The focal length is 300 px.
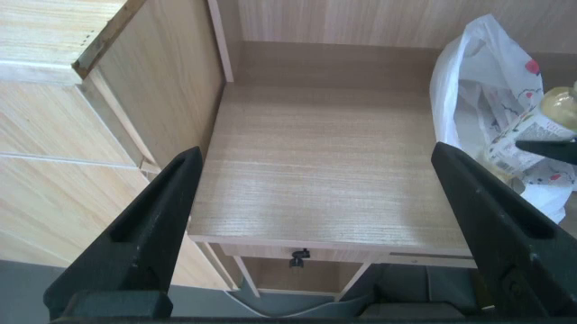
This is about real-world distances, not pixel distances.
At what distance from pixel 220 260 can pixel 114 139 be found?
0.442 meters

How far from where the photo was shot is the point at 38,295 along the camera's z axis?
96.2 centimetres

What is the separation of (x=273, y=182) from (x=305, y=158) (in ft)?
0.199

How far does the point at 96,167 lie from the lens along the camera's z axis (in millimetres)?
323

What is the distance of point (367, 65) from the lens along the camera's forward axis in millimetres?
564

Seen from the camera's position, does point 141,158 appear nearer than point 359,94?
Yes

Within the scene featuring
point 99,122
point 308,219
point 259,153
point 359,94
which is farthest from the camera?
point 359,94

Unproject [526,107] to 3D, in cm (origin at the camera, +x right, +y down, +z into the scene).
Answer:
(36.1, -9.3, 44.4)

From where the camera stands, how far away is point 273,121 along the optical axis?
18.92 inches

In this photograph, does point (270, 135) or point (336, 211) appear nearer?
point (336, 211)

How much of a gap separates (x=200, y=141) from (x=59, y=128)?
0.205 m

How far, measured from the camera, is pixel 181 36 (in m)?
0.361

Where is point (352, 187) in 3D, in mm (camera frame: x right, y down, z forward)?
(93, 26, 414)

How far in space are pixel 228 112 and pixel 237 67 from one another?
0.114m

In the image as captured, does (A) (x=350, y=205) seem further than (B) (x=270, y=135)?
No

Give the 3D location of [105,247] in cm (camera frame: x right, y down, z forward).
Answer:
(-4.7, 2.1, 7.9)

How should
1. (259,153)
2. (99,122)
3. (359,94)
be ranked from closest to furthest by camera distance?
(99,122) → (259,153) → (359,94)

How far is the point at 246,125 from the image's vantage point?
1.551 ft

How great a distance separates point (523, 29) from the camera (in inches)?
21.44

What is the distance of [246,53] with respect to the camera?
1.887 ft

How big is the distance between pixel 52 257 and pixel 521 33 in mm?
1192

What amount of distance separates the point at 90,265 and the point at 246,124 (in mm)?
411

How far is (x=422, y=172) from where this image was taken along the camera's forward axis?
432 millimetres
